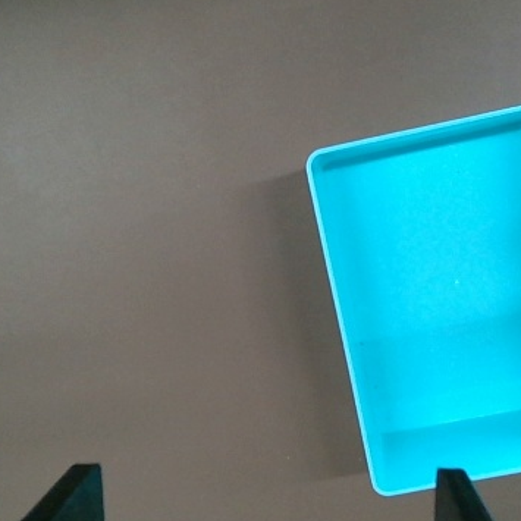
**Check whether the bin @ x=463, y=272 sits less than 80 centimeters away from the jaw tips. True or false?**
True

